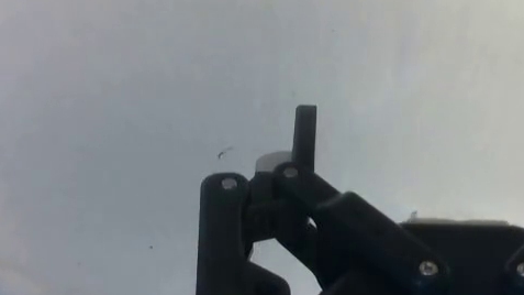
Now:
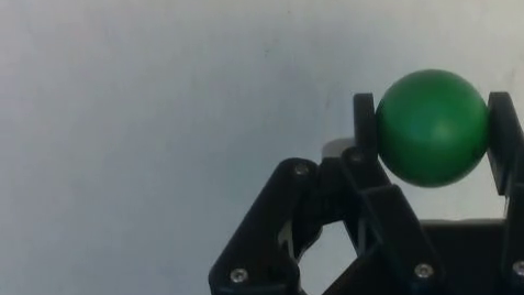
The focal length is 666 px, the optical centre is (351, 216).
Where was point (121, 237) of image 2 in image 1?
[108, 88]
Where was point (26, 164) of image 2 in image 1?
[16, 3]
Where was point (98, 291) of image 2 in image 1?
[84, 145]
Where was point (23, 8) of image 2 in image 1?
out of view
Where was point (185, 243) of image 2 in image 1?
[171, 99]
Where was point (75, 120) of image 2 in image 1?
out of view
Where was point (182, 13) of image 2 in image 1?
out of view
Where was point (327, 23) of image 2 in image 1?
out of view
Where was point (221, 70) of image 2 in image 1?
out of view
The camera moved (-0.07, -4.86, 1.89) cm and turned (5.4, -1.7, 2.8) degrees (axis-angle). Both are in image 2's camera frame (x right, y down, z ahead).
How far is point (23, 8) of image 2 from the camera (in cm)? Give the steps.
Same point in image 1: out of view, so can't triangulate
Depth by eye ≈ 34.7 cm
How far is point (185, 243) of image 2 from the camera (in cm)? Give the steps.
Same point in image 1: (171, 99)
Lens distortion: small
Without the rotation = (171, 99) rotated by (-5.4, 1.7, -2.8) degrees = (190, 172)
Parallax in y = 172 - 243 = -71 px
Pixels from centre = 172 - 216 = -44 px
Depth = (focal length · move down - pixels from centre · move ahead) / parallax = (666 · (-4.86) - (-44) · 1.89) / (-71) = (-3236.76 - (-83.16)) / (-71) = -3153.6 / (-71) = 44.4 cm
